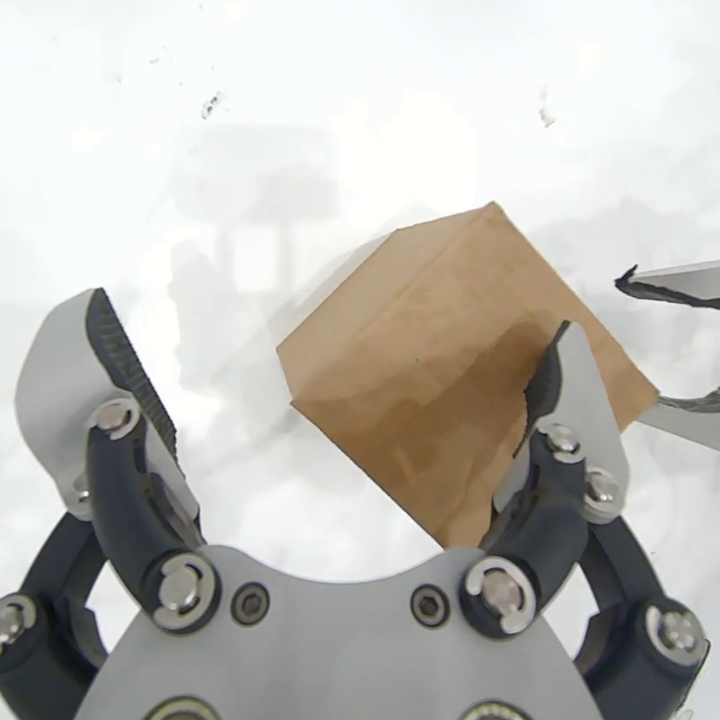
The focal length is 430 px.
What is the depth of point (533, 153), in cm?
20.7
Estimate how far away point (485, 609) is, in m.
0.05
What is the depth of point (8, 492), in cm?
17.4
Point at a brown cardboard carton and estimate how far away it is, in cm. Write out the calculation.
Pixel: (414, 363)
Endpoints: (356, 463), (564, 283)
Size in pixels = √((564 - 356)² + (463 - 283)²) = 275 px
Real size ≈ 7.7 cm
Distance = focal length × real size / size in pixels = 430 × 7.7 / 275 = 12.0 cm
